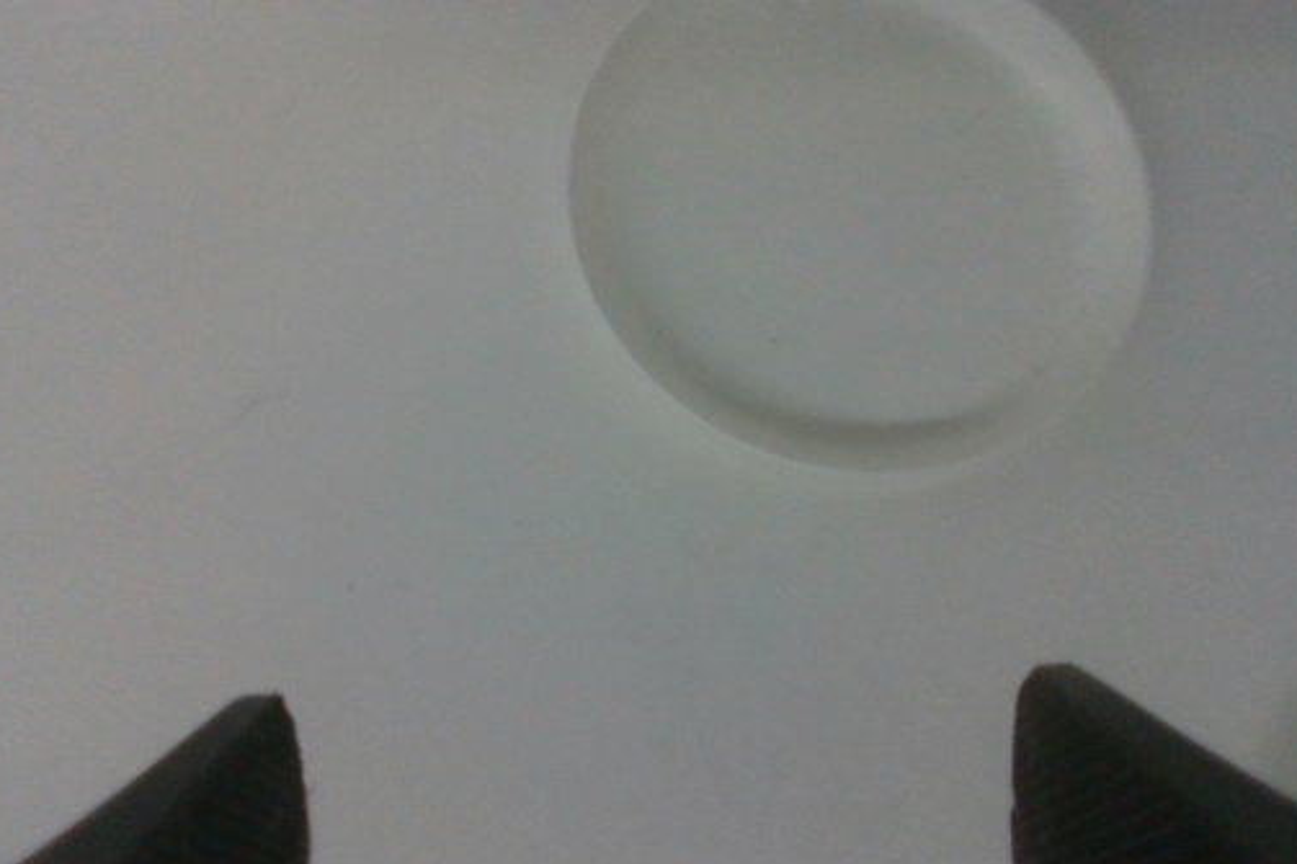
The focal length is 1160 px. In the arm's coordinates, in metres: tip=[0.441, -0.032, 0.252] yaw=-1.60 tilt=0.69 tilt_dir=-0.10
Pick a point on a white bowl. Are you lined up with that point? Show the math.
White bowl: pixel (862, 230)
Where the gripper would land if lowered vertically: (623, 805)
Offset right in the picture ≈ 0.084 m
Offset up in the picture ≈ 0.174 m
Picture right, in the arm's axes = (cos(yaw), sin(yaw)) = (cos(-1.60), sin(-1.60)) = (-0.029, -1.000)
Picture up, in the arm's axes = (-sin(yaw), cos(yaw)) = (1.000, -0.029)
Move = offset right × picture right + offset up × picture up = 0.084 × (-0.029, -1.000) + 0.174 × (1.000, -0.029) = (0.172, -0.089) m
Target = tip + move = (0.441, -0.032) + (0.172, -0.089) = (0.613, -0.121) m
Length of the move = √(0.172² + (-0.089)²) = 0.194 m
Lined up (within 0.02 m)? 0.194 ≥ 0.02, so no
